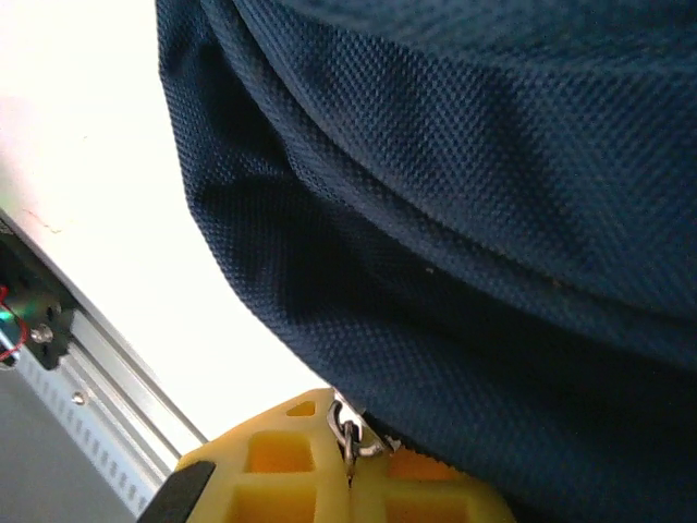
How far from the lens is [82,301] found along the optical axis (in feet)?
0.891

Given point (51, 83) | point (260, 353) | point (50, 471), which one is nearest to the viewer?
point (260, 353)

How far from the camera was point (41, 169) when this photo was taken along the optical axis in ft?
0.860

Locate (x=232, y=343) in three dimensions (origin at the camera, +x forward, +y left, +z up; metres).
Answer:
(0.205, 0.055, -0.039)

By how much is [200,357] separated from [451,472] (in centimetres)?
18.4

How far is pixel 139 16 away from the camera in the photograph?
19.1cm

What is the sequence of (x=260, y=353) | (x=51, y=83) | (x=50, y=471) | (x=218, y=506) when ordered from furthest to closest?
(x=50, y=471), (x=51, y=83), (x=260, y=353), (x=218, y=506)

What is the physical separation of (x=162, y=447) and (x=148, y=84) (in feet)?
0.675

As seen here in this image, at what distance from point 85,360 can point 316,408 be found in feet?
0.886

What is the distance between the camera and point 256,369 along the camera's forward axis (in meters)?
0.201

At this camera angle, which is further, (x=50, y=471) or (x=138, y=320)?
(x=50, y=471)

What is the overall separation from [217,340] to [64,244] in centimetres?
13.6

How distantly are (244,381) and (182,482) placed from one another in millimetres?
153

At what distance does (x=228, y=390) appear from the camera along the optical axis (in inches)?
8.45

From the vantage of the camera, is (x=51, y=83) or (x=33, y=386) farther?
(x=33, y=386)

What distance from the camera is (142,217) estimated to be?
22.0 cm

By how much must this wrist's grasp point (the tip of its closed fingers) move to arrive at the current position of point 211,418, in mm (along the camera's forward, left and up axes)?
(134, 73, -51)

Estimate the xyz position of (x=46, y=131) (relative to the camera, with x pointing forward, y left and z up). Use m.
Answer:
(0.250, 0.177, 0.077)

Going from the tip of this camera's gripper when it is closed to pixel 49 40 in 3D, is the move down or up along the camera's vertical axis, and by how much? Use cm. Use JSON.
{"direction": "up", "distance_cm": 15.3}

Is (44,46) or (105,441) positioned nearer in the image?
(44,46)

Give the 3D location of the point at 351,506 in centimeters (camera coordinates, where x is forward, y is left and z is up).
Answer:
(5.5, -0.1, -3.2)

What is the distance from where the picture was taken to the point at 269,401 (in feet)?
0.659

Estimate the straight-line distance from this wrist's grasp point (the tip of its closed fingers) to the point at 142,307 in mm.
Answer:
185

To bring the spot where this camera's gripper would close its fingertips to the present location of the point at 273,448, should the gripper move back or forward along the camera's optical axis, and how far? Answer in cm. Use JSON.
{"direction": "back", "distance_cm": 2.2}

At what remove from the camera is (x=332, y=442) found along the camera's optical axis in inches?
2.75

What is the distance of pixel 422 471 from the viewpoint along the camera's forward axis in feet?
0.207

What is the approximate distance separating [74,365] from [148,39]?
0.746ft
